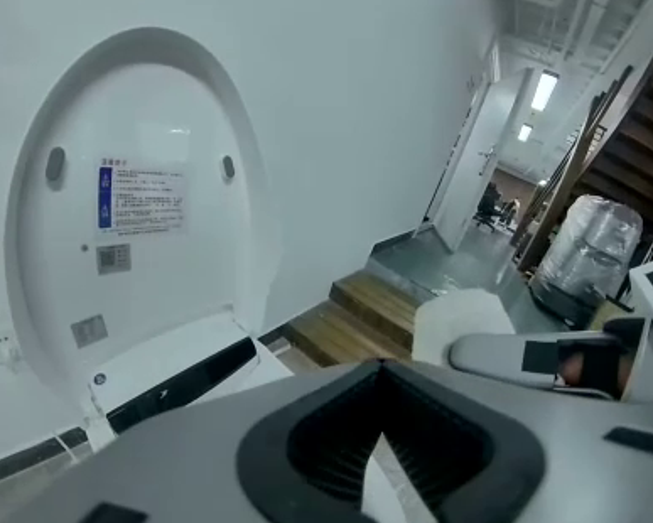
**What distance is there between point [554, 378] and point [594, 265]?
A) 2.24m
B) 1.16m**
A

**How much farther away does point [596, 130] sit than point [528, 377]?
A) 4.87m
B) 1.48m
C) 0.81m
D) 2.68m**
B

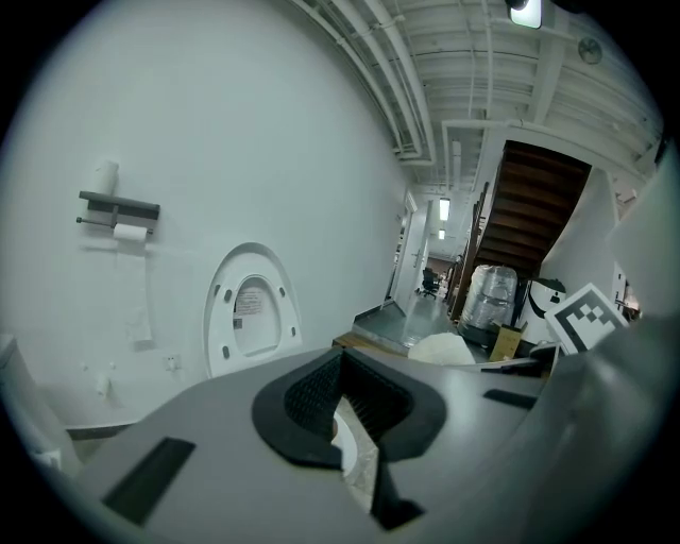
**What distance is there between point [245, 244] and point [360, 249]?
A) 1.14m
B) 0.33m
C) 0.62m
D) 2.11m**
A

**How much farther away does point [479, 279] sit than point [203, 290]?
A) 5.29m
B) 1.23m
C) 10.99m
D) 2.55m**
B

